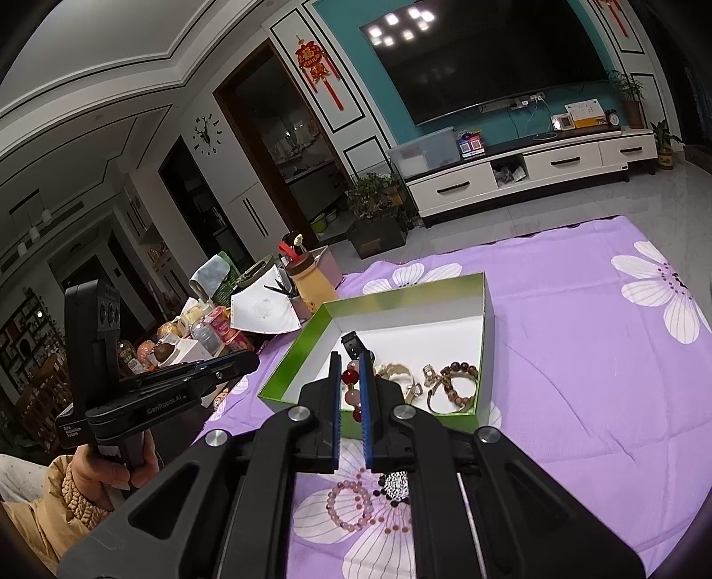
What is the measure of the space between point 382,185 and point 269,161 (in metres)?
1.427

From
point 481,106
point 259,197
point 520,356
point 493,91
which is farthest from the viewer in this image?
point 259,197

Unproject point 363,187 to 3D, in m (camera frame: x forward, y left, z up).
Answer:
(2.000, -0.084, 0.783)

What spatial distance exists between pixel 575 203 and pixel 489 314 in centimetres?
161.7

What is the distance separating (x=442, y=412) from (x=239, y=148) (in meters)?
2.954

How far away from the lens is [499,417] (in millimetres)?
228

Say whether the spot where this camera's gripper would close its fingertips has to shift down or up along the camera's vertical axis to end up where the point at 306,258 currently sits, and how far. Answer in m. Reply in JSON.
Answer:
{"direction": "up", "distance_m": 0.096}

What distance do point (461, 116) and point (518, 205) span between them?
30.12 inches

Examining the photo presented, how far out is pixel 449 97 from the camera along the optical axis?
1.495m

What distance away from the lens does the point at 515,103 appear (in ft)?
4.415

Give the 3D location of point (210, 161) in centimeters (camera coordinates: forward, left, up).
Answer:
(260.4, 164.0, 147.7)

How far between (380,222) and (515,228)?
91.0 centimetres

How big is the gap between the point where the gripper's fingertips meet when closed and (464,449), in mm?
73

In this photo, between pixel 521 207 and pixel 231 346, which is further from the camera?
pixel 521 207

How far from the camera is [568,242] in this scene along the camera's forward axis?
1.238 ft

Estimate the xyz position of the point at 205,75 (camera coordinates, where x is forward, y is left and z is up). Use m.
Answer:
(1.857, 1.512, 2.211)

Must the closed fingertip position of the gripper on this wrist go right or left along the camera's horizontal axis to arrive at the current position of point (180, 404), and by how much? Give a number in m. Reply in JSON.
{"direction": "left", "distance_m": 0.107}

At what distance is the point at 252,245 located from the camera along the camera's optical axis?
3169mm

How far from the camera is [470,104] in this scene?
1.469m

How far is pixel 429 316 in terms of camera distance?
39.8 centimetres

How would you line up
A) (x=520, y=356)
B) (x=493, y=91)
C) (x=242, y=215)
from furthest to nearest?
(x=242, y=215) > (x=493, y=91) > (x=520, y=356)

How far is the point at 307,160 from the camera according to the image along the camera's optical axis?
157.61 inches

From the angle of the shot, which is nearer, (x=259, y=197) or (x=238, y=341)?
(x=238, y=341)

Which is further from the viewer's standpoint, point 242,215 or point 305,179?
point 305,179

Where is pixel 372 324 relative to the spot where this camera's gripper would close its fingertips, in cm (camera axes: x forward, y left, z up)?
(32.7, -3.2, -2.3)

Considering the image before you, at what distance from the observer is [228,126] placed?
2261mm

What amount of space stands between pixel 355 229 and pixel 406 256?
45.3cm
